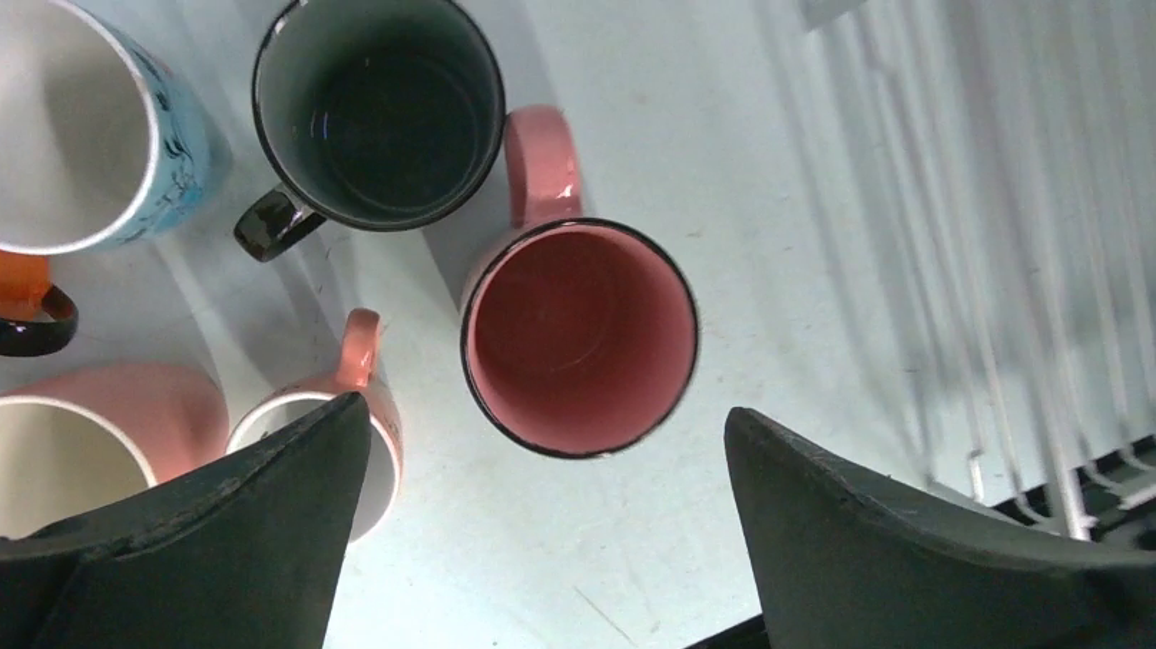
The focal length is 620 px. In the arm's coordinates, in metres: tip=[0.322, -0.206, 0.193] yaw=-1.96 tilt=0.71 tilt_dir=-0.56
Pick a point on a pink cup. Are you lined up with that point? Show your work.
Pink cup: pixel (580, 335)
Going straight down, the gripper lands at: (499, 317)
Error right in the picture ≈ 0.044 m
Error up in the picture ≈ -0.011 m
Picture right, in the arm's axes = (cos(yaw), sin(yaw)) = (cos(-1.96), sin(-1.96)) = (-0.379, -0.925)
Picture up, in the arm's axes = (-sin(yaw), cos(yaw)) = (0.925, -0.379)
Move = error right × picture right + error up × picture up = 0.044 × (-0.379, -0.925) + (-0.011) × (0.925, -0.379) = (-0.027, -0.037) m
Target = tip + move = (0.322, -0.206) + (-0.027, -0.037) = (0.295, -0.243) m
Distance to move = √((-0.027)² + (-0.037)²) = 0.046 m
Lined up (within 0.02 m)? 0.046 ≥ 0.02, so no
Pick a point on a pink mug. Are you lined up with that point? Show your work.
Pink mug: pixel (65, 444)
Going straight down, the gripper lands at: (499, 317)
Error right in the picture ≈ -0.203 m
Error up in the picture ≈ -0.051 m
Picture right, in the arm's axes = (cos(yaw), sin(yaw)) = (cos(-1.96), sin(-1.96)) = (-0.379, -0.925)
Picture up, in the arm's axes = (-sin(yaw), cos(yaw)) = (0.925, -0.379)
Move = error right × picture right + error up × picture up = -0.203 × (-0.379, -0.925) + (-0.051) × (0.925, -0.379) = (0.030, 0.207) m
Target = tip + move = (0.322, -0.206) + (0.030, 0.207) = (0.352, 0.001) m
Distance to move = √(0.030² + 0.207²) = 0.209 m
Lined up (within 0.02 m)? 0.209 ≥ 0.02, so no
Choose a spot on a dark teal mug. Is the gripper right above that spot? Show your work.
Dark teal mug: pixel (377, 78)
Going straight down, the gripper lands at: (499, 317)
Error right in the picture ≈ -0.056 m
Error up in the picture ≈ 0.118 m
Picture right, in the arm's axes = (cos(yaw), sin(yaw)) = (cos(-1.96), sin(-1.96)) = (-0.379, -0.925)
Picture up, in the arm's axes = (-sin(yaw), cos(yaw)) = (0.925, -0.379)
Move = error right × picture right + error up × picture up = -0.056 × (-0.379, -0.925) + 0.118 × (0.925, -0.379) = (0.130, 0.007) m
Target = tip + move = (0.322, -0.206) + (0.130, 0.007) = (0.452, -0.199) m
Distance to move = √(0.130² + 0.007²) = 0.130 m
Lined up (within 0.02 m)? 0.130 ≥ 0.02, so no
